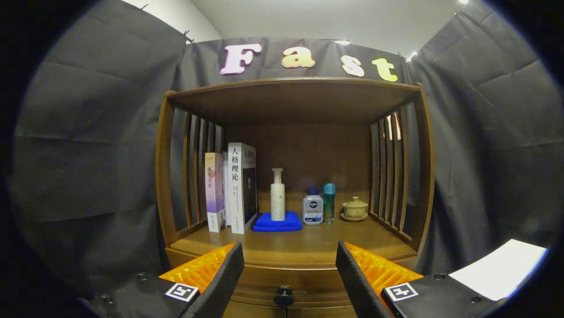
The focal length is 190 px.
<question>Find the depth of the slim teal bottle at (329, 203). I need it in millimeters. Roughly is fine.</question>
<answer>about 540 millimeters</answer>
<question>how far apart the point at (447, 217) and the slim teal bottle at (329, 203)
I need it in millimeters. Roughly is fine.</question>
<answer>about 760 millimeters</answer>
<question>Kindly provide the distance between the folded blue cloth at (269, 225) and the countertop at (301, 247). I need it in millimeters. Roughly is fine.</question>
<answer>about 132 millimeters</answer>
